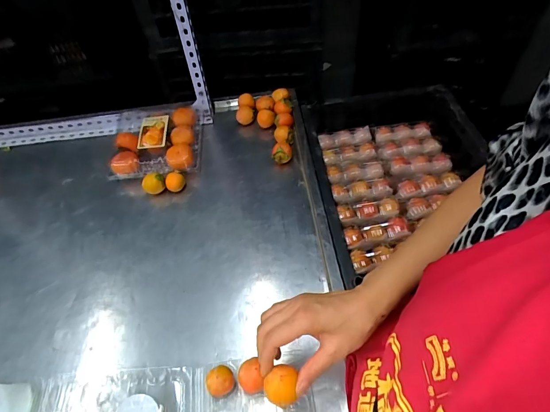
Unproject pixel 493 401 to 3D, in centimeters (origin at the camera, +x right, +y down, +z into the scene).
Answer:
(11.1, 9.9, 17.6)

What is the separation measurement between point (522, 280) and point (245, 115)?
723 millimetres

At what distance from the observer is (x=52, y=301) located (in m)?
0.62

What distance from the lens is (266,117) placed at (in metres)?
0.83

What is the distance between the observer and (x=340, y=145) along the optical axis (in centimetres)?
79.7

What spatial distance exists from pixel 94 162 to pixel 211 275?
455 millimetres

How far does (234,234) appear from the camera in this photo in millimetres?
670

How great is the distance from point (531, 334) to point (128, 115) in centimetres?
92.4

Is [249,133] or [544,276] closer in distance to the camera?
[544,276]

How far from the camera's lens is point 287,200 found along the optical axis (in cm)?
70.2

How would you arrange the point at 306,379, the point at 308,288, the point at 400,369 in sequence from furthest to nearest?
1. the point at 308,288
2. the point at 306,379
3. the point at 400,369

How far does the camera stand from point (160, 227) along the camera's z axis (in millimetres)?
706

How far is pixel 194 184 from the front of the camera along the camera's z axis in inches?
29.97

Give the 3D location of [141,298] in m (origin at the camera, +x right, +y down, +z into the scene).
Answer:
(-0.236, 0.163, 0.613)

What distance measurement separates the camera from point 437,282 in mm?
263

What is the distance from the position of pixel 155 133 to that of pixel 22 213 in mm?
348

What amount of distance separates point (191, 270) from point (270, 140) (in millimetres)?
370

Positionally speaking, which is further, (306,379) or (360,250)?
(360,250)

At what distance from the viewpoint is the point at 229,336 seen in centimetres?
56.5

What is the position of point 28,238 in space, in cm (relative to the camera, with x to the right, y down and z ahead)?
(-51.3, 6.8, 72.3)

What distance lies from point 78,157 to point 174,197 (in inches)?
12.34

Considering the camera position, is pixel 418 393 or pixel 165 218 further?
pixel 165 218

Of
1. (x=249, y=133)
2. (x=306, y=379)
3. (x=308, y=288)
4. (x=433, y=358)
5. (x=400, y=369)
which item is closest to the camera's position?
(x=433, y=358)
